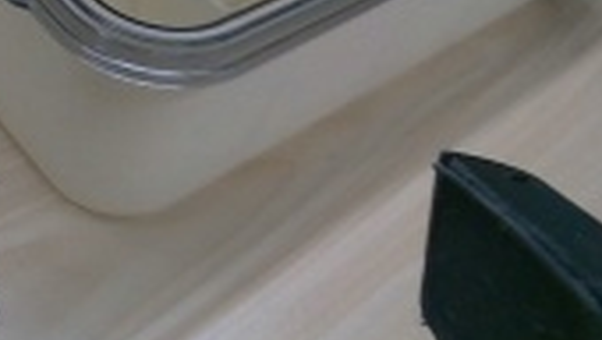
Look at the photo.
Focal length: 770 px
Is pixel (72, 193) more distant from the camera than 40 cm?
No.
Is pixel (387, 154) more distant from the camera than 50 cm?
No.
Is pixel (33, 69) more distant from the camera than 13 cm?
Yes.
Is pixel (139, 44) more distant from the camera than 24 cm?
No.
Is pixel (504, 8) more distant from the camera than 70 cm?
No.
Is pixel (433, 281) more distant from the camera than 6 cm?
Yes.
